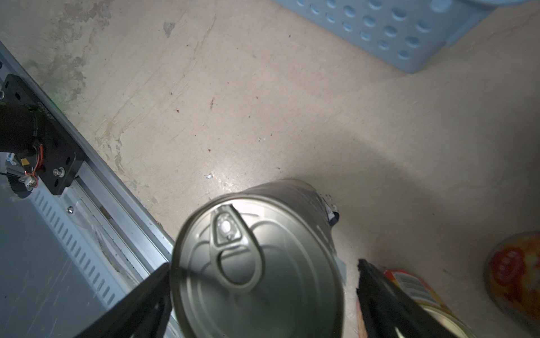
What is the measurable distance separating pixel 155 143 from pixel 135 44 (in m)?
0.122

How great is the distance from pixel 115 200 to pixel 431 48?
0.340 m

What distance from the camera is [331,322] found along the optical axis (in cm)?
6.8

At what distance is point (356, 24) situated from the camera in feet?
0.454

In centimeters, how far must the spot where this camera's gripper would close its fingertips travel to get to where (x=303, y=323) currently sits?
2.8

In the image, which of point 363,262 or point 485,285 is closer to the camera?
point 363,262

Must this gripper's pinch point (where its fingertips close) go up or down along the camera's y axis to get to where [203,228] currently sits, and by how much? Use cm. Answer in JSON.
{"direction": "up", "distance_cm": 2.6}

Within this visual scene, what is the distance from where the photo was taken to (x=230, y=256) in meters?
0.078

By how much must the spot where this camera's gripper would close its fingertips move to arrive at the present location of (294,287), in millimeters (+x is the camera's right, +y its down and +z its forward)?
(10, -8, -24)

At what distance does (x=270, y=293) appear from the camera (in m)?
0.074

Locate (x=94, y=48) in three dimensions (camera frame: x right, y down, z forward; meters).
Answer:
(-0.236, -0.151, 0.257)

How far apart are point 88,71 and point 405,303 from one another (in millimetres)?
391

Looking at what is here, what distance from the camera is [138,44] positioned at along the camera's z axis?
23.5 cm

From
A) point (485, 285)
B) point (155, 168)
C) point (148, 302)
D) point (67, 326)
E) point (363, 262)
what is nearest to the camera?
point (148, 302)

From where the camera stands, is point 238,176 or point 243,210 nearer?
point 243,210

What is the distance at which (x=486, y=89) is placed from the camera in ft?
0.459

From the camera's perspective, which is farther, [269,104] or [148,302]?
[269,104]

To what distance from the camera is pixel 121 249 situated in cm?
23.8

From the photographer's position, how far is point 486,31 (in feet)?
0.459

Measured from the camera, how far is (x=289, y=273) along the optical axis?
0.072 metres

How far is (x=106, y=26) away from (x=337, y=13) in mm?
295

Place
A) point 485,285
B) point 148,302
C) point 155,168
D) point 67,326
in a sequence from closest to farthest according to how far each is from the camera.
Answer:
point 148,302
point 485,285
point 155,168
point 67,326

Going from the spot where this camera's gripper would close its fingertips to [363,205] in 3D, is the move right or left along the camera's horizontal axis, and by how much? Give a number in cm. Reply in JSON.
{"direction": "right", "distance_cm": 8.2}

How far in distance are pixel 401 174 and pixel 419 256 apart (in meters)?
0.062

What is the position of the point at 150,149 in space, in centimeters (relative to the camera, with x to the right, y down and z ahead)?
(-14.1, -1.9, 22.9)

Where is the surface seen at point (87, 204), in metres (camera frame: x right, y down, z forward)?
(-0.242, 0.047, 0.255)

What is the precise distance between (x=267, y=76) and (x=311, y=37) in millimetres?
51
